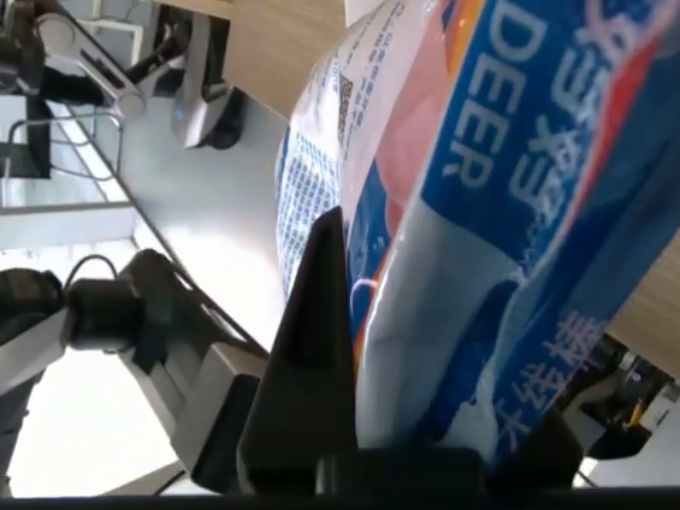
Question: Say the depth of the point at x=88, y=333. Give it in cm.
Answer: It's about 48 centimeters away.

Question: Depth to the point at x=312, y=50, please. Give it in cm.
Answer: Depth: 44 centimeters.

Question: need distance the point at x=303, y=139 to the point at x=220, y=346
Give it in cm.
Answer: They're about 37 centimeters apart.

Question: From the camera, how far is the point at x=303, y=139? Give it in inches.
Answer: I'd estimate 5 inches.

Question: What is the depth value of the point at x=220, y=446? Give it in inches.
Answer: The depth is 17 inches.

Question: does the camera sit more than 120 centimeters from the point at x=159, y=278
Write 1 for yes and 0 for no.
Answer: 0

